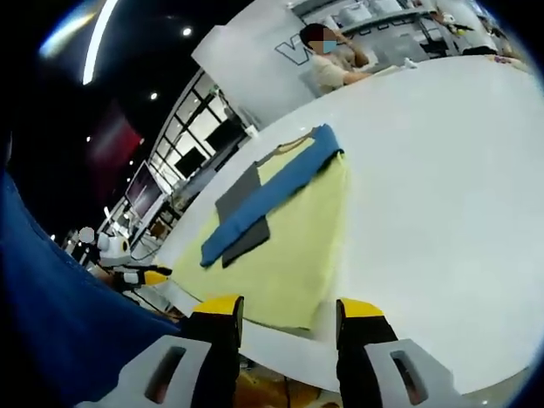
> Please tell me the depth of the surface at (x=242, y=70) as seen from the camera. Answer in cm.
236.2
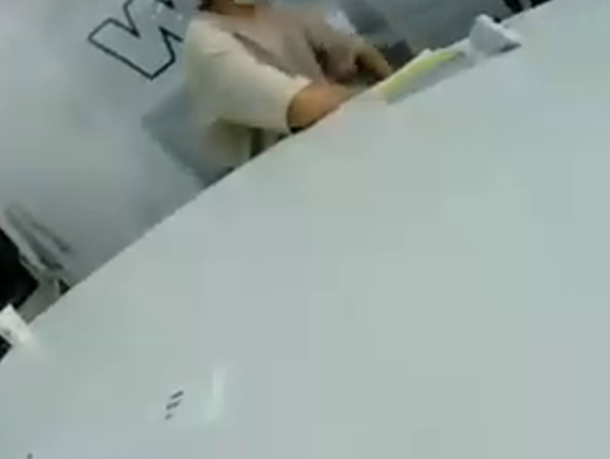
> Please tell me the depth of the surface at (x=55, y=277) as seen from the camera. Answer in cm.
229.3
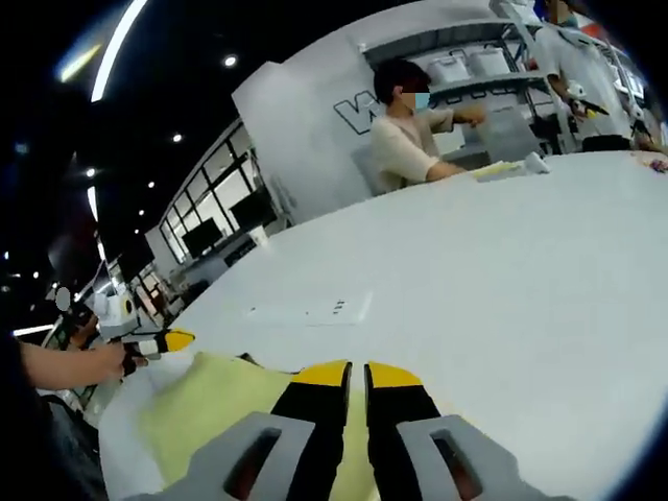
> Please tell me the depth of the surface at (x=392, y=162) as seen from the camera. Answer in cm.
80.4
